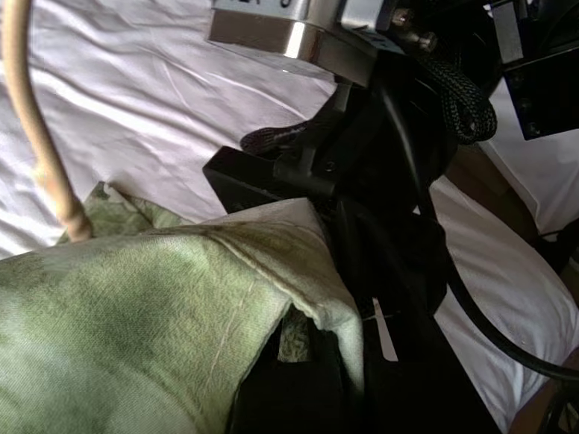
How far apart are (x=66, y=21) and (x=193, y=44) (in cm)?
16.2

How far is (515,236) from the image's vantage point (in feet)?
2.081

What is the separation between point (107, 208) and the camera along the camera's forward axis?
0.482m

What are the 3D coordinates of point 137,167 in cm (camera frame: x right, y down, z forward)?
(-16.9, -5.5, 53.7)

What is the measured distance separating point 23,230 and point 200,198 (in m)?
0.179

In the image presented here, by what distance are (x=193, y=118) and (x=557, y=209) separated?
0.892 metres

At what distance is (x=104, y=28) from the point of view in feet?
2.082

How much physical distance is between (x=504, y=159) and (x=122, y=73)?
35.19 inches

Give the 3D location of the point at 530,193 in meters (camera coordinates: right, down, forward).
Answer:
(0.559, -0.053, 1.125)

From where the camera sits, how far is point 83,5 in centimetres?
64.8

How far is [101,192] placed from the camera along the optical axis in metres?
0.495

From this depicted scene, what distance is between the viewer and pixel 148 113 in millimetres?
581

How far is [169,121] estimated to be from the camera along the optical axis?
0.582 m

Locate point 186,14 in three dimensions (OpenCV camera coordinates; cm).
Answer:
(-14.4, -28.2, 68.3)

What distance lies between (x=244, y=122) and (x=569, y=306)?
470 millimetres

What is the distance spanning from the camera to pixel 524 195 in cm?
113.7

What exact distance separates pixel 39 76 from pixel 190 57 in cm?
18.5

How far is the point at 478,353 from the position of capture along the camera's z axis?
1.700 ft
